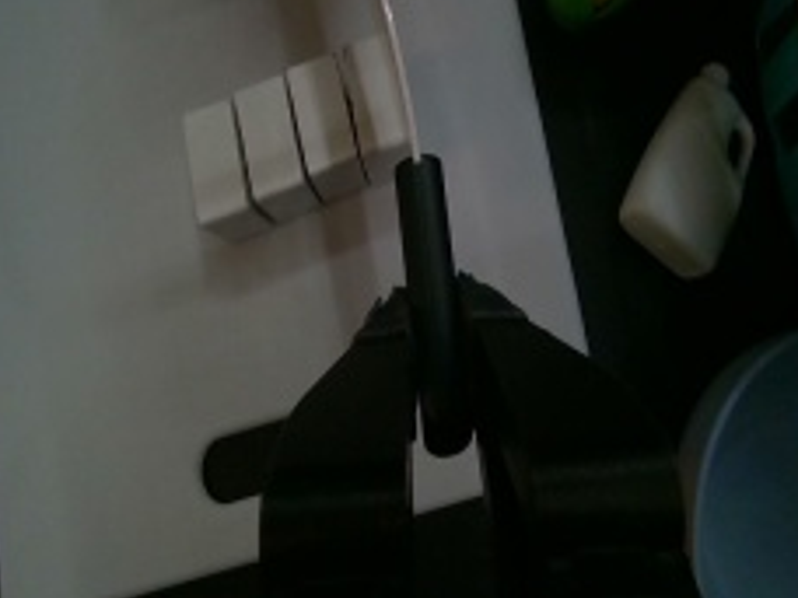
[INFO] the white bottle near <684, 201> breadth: 3.9 centimetres
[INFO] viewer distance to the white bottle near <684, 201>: 22.9 centimetres
